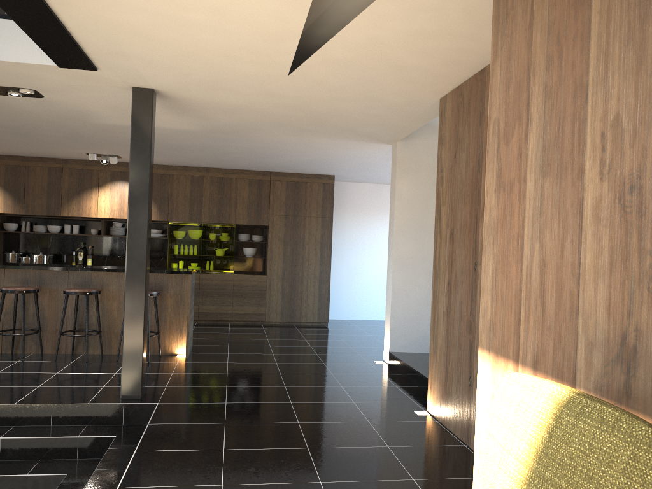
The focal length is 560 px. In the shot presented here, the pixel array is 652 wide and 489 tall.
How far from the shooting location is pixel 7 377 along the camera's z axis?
17.9 ft

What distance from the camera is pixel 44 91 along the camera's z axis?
16.8 ft

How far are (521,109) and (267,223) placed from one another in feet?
27.2

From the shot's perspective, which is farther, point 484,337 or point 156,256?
point 156,256

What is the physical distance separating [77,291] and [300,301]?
4442 millimetres

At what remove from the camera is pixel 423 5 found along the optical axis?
9.97ft

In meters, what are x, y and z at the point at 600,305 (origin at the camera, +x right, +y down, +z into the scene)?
(0.67, 0.13, 1.38)

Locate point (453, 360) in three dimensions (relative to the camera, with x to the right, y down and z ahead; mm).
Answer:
(980, 828, 4334)

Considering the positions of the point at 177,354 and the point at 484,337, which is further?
the point at 177,354

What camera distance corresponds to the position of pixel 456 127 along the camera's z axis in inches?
175

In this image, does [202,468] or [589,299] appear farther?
[202,468]

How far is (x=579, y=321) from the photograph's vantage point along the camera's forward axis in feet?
4.80

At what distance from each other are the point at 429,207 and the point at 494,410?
562 cm

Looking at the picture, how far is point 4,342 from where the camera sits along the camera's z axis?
6.57m

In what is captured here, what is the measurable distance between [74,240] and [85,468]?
6.76m

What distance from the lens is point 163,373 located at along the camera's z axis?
19.3 ft

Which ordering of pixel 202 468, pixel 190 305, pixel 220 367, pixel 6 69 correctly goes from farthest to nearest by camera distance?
pixel 190 305, pixel 220 367, pixel 6 69, pixel 202 468

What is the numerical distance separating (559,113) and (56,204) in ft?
30.6

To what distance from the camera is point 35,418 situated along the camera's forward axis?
4620 millimetres

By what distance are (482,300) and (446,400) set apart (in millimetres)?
2648

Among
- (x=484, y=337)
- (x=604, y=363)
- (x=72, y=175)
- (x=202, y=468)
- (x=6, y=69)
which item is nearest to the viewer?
(x=604, y=363)

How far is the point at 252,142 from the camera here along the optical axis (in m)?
7.23

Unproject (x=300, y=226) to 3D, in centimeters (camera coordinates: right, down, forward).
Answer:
(-46, -45, 1002)
